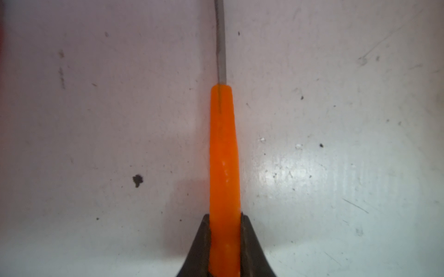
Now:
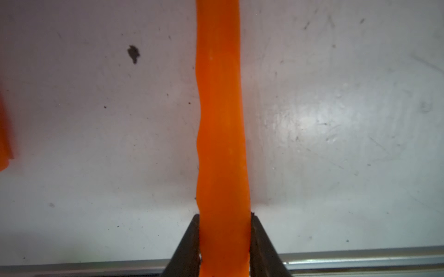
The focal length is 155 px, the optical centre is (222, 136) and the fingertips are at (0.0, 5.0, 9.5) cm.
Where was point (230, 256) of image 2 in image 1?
out of view
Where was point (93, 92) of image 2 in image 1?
[89, 206]
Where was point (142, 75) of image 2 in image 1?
[141, 196]
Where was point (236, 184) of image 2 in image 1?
out of view
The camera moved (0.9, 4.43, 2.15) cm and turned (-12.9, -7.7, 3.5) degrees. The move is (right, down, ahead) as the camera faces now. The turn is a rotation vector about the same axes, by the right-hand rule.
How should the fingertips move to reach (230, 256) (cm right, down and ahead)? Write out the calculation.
Match in image 1: out of view, so can't triangulate
Depth by eye ~ 7.8 cm
Right of the camera ~ 0.4 cm
Down from the camera ~ 5.6 cm
From the fingertips = (right, down, depth) - fingertips = (0.4, 5.6, 7.8) - (0.0, 5.0, 9.5) = (0.4, 0.6, -1.7) cm
Between the fingers? yes
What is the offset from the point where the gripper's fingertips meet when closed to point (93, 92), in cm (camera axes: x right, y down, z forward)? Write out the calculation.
Match in image 1: (89, 206)
Lens distortion: small, but non-square pixels can throw off triangulation
Depth by eye ~ 8.9 cm
Right of the camera ~ -7.4 cm
Down from the camera ~ -2.3 cm
From the fingertips = (right, down, depth) - fingertips = (-7.4, -2.3, 8.9) - (0.0, 5.0, 9.5) = (-7.4, -7.3, -0.6) cm
Between the fingers? no
